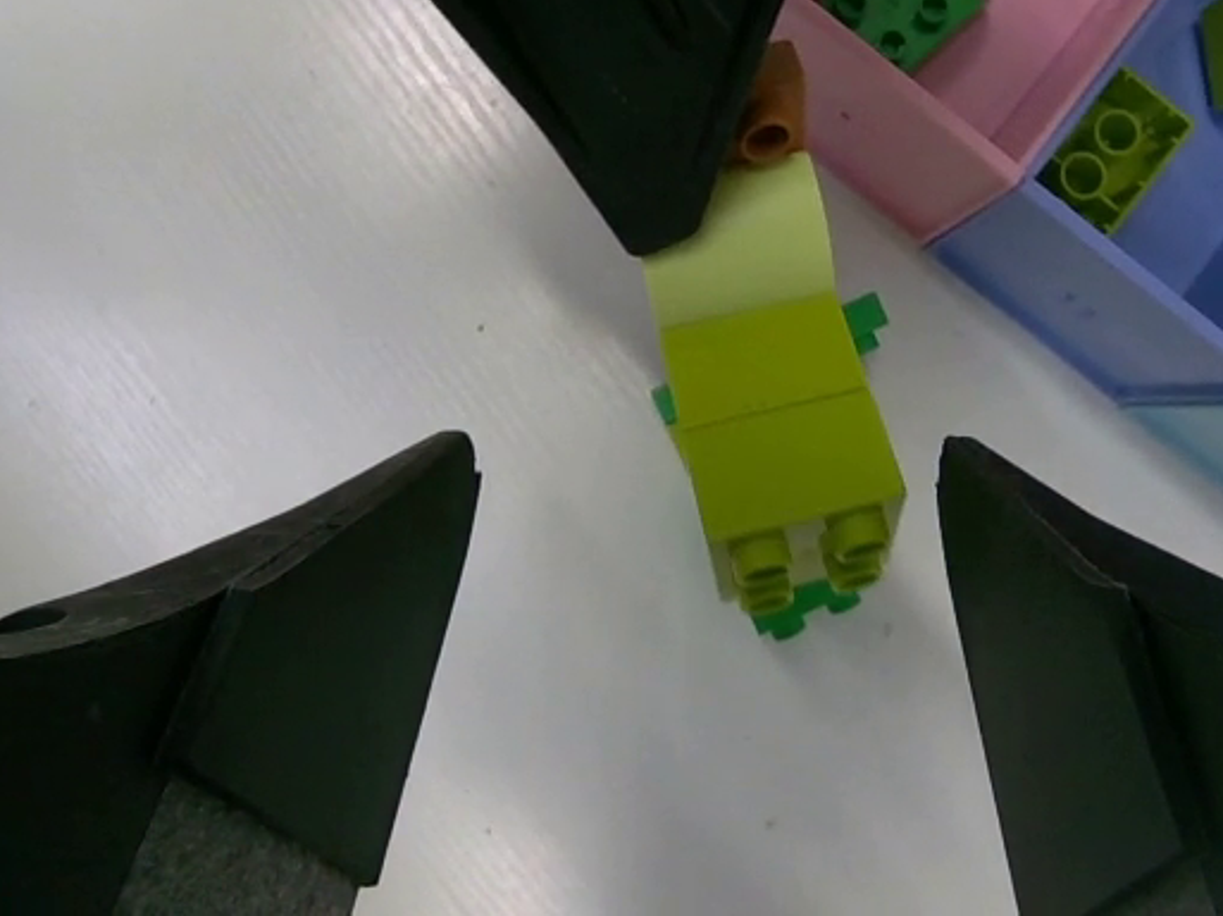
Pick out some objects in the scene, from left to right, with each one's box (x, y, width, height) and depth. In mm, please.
pale yellow toy block: [644, 153, 193, 176], 154 mm
pale yellow toy block: [660, 293, 208, 136], 153 mm
olive green toy block: [675, 389, 229, 155], 143 mm
green toy block: [753, 580, 108, 62], 246 mm
green toy block: [1039, 69, 153, 165], 260 mm

